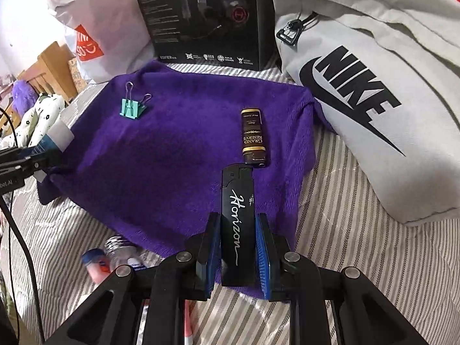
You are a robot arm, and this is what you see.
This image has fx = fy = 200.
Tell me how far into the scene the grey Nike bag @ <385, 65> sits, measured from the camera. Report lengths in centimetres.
11.4 centimetres
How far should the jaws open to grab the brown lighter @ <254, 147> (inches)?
0.8 inches
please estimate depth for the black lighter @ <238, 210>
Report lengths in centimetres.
12.1 centimetres
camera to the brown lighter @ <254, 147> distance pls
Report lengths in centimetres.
20.1 centimetres
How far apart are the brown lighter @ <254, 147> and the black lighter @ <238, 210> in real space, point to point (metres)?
0.094 metres
